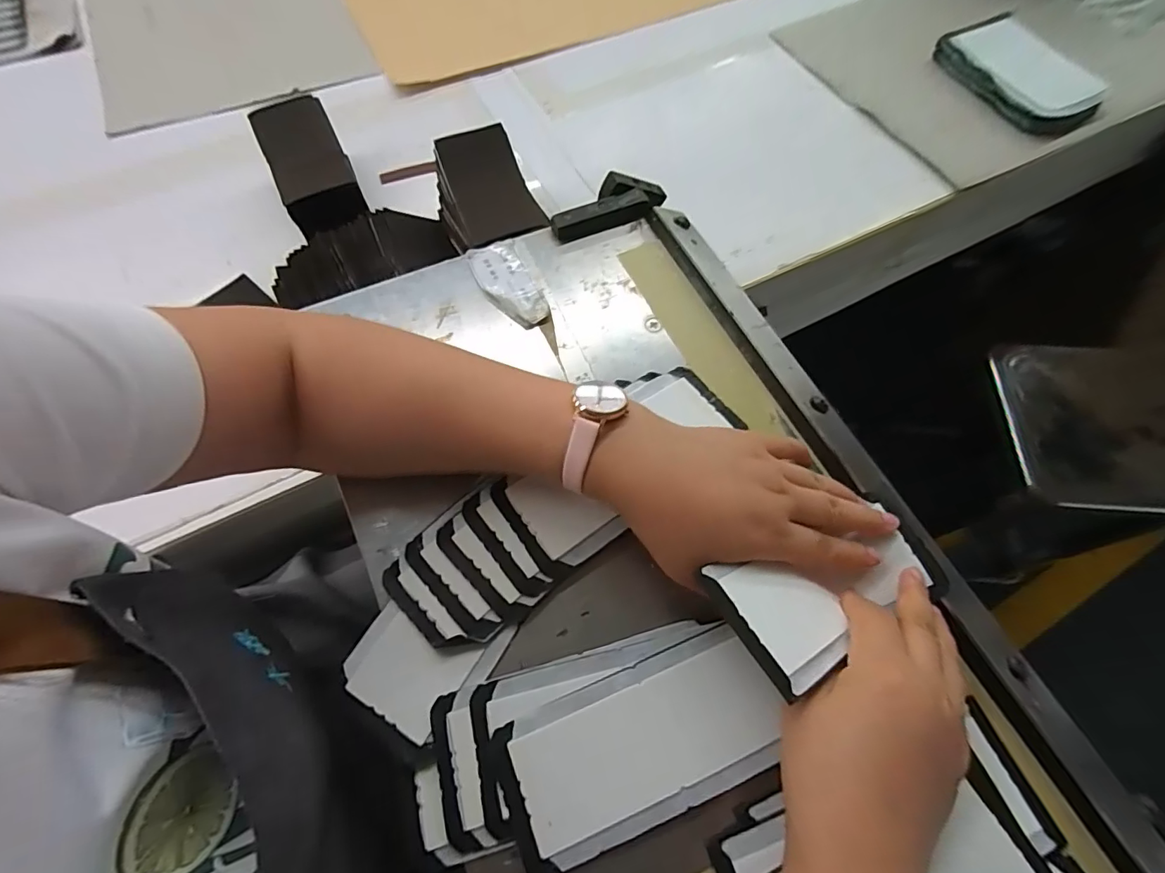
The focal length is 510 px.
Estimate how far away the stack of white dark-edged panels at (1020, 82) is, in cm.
67.7
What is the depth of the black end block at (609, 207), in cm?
41.7
